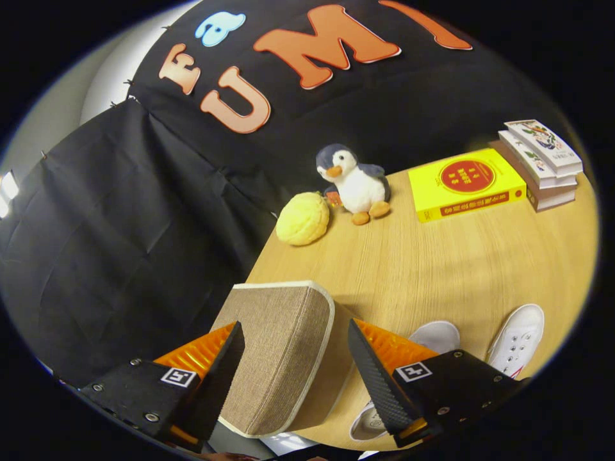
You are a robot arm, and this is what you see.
the depth at the surface at column 402, row 310?
(A) 30.0 centimeters
(B) 6.9 centimeters
(C) 3.3 centimeters
(D) 14.4 centimeters
(A)
At what distance from the camera does the surface at column 273, row 351 appear?
(A) 37.2 centimeters
(B) 5.3 centimeters
(C) 10.1 centimeters
(D) 19.4 centimeters
(D)
depth of the surface at column 374, row 233
(A) 25.7 centimeters
(B) 47.3 centimeters
(B)
Tell me how far into the scene the surface at column 214, row 224 sits, measured from the camera.
(A) 208.2 centimeters
(B) 144.8 centimeters
(C) 100.7 centimeters
(C)
Find the distance between the surface at column 193, row 105 and the camera.
(A) 7.0 centimeters
(B) 15.1 centimeters
(C) 70.8 centimeters
(D) 32.7 centimeters
(C)
Can you measure the surface at column 214, row 224 to the surface at column 402, row 310?
(A) 97.1 centimeters
(B) 67.4 centimeters
(C) 140.0 centimeters
(D) 46.7 centimeters
(A)
Compute the depth of the surface at column 403, row 203 in camera coordinates.
(A) 12.1 centimeters
(B) 24.0 centimeters
(C) 94.1 centimeters
(D) 47.5 centimeters
(D)
